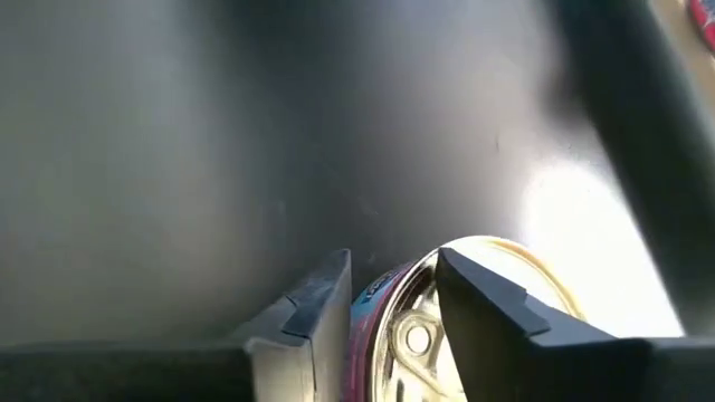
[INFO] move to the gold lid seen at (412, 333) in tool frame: 0.4 cm right, then 1.6 cm down, then 1.2 cm back
